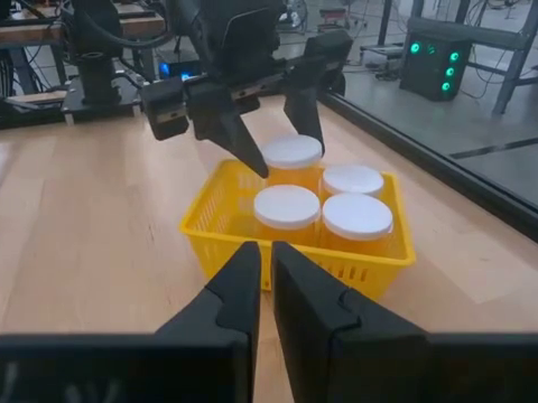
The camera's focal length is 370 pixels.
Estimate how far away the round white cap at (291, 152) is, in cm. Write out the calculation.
Real span: about 4.4 cm
Edges: (262, 152), (322, 152)
Span in pixels = 322 - 262 = 60 px
Distance = focal length * real span / span in pixels = 370 * 4.4 / 60 = 27.1 cm
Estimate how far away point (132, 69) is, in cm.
62.7
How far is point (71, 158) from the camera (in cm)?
47.8
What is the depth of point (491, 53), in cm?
321.1
